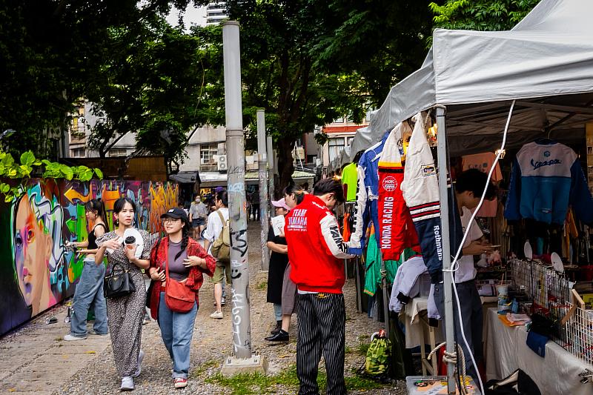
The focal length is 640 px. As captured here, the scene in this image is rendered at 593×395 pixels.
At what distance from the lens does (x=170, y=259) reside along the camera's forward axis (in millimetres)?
6281

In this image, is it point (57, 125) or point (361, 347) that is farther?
point (57, 125)

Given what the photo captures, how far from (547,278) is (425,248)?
1204mm

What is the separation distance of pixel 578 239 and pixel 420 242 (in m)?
3.62

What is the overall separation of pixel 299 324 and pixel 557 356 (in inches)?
85.2

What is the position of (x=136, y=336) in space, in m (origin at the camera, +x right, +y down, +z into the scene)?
(-1.61, 1.39, 6.43)

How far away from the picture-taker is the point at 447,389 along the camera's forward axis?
13.5 ft

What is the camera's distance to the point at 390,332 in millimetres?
6242

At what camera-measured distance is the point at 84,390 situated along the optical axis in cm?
666

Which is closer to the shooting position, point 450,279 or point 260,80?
point 450,279

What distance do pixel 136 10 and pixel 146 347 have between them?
1521 centimetres

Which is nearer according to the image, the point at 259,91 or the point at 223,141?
the point at 259,91

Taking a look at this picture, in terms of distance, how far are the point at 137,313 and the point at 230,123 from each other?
7.34 feet

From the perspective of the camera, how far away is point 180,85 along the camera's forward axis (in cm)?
2823

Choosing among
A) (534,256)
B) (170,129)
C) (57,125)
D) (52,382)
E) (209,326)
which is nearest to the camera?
(534,256)

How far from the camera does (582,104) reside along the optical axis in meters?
5.72

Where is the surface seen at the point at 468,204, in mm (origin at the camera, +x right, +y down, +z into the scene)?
(1342, 52, 5000)

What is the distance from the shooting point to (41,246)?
35.1 ft

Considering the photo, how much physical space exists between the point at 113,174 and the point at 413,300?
22.2 metres

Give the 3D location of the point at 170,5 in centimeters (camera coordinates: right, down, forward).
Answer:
(-447, -683, 2273)

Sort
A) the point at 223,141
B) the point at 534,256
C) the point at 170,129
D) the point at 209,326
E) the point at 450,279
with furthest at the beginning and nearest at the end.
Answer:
the point at 223,141, the point at 170,129, the point at 209,326, the point at 534,256, the point at 450,279

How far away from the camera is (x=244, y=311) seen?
6.92 m

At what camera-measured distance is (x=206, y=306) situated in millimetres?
11141
